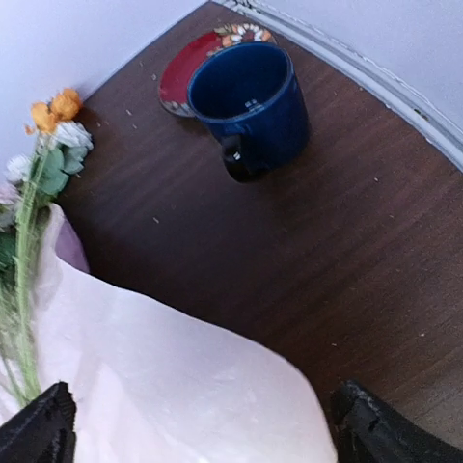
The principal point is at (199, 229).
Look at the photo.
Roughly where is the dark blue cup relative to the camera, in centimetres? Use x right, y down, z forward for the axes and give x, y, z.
(5.0, -12.4, 28.7)

